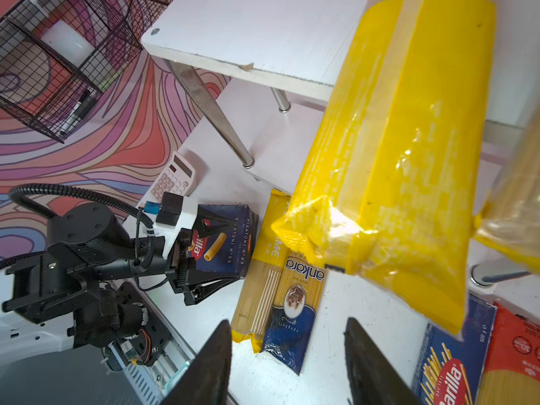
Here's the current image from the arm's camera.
(1) Imagine arms parked at each side of the frame. Which arm, left or right, would need to stretch less to reach the spaghetti box seen at (451, 360)?
Solution: Right.
(2) Would the spaghetti box seen at (451, 360) sit on the right once the photo is rotated through 180 degrees?
Solution: No.
